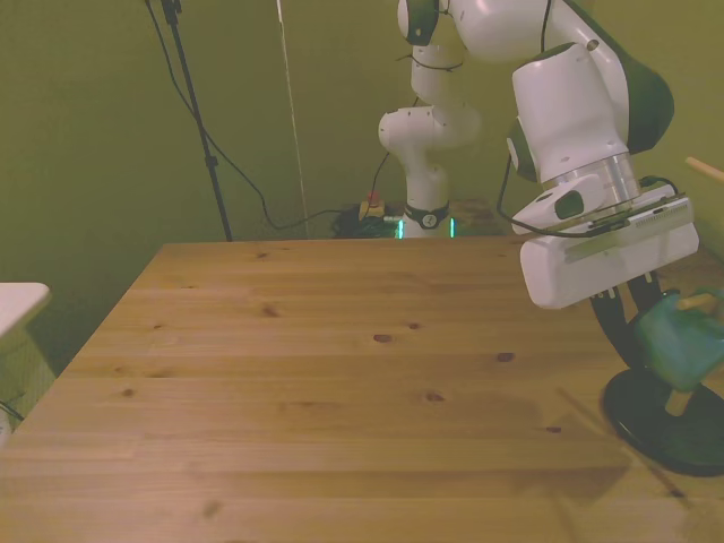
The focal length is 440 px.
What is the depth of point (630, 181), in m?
0.429
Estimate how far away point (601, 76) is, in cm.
43.7
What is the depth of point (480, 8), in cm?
61.5
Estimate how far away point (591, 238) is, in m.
0.447
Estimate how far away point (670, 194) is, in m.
0.469
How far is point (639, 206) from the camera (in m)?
0.459
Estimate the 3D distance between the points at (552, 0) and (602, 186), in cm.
32.3
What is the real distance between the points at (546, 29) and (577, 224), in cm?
32.0
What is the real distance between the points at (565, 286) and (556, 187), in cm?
10.4
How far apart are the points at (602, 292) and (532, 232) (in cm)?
9.2
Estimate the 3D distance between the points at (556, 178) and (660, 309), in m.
0.176
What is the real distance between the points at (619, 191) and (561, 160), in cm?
6.2
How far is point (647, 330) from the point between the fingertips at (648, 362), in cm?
3.4
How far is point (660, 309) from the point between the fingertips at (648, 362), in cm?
5.7
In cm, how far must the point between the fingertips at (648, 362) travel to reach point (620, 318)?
6.4
